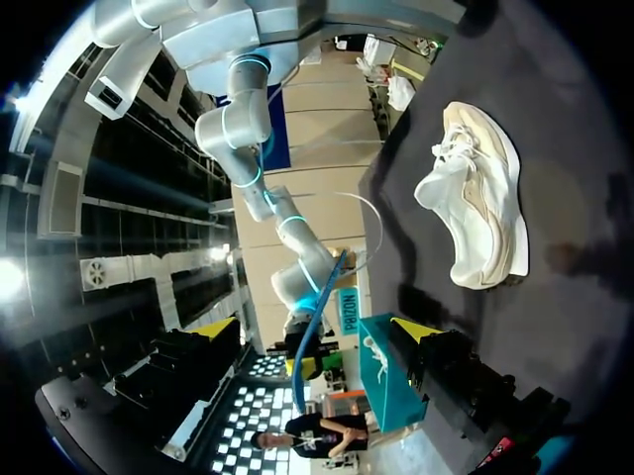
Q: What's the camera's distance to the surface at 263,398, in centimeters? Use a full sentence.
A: The estimated depth of the surface at 263,398 from the camera is 557.4 centimeters.
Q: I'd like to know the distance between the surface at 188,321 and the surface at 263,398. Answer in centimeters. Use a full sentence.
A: The estimated distance from the surface at 263,398 to the surface at 188,321 is 365.3 centimeters.
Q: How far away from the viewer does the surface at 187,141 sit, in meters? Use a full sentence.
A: The range from the camera to the surface at 187,141 is 5.576 meters.
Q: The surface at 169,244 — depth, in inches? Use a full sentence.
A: The surface at 169,244 has a depth from the camera of 204.6 inches.
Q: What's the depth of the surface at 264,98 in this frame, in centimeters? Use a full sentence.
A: The surface at 264,98 is at a depth of 43.1 centimeters.
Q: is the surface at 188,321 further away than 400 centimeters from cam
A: Yes
